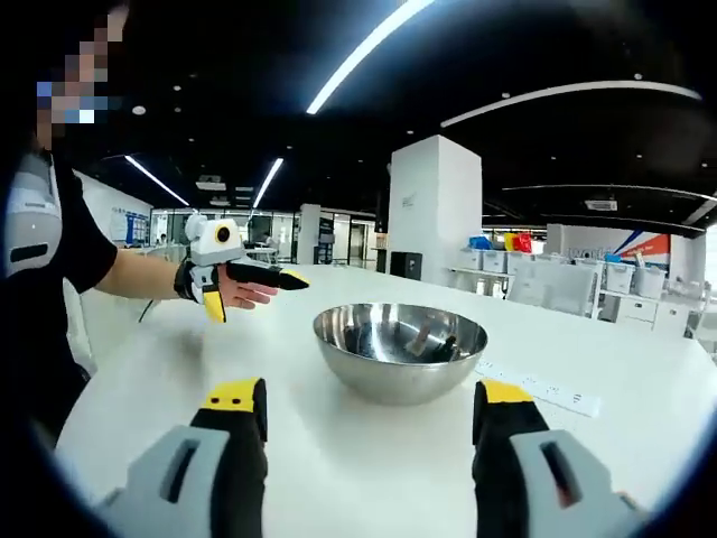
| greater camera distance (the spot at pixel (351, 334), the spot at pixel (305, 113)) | The spot at pixel (305, 113). |
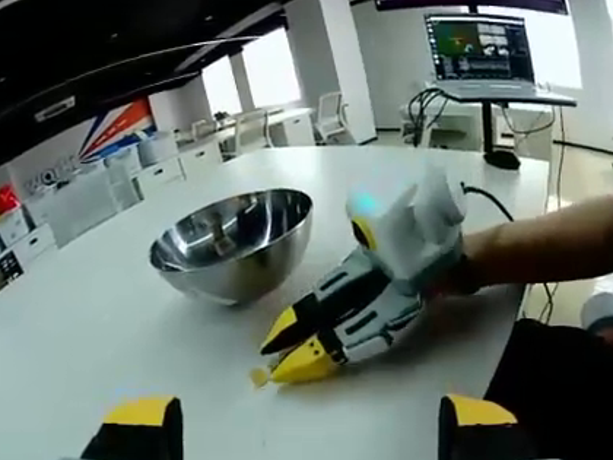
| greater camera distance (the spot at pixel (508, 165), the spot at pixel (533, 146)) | The spot at pixel (533, 146). |
